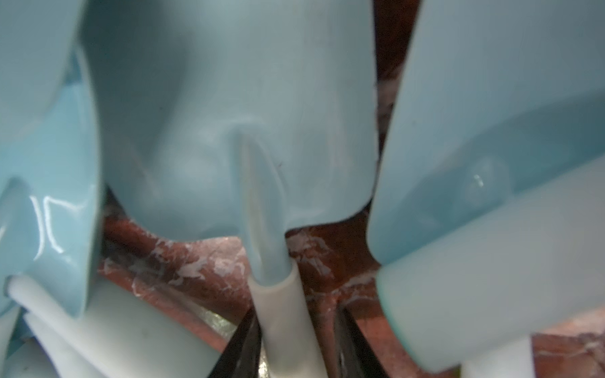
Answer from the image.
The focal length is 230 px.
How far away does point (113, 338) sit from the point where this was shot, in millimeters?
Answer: The camera is 78 mm from point (113, 338).
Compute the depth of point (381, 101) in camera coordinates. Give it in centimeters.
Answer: Around 6.3 cm.
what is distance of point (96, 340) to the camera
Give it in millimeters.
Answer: It's roughly 77 mm from the lens.
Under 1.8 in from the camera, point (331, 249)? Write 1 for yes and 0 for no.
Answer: 0
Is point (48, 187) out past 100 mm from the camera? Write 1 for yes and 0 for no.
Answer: 0
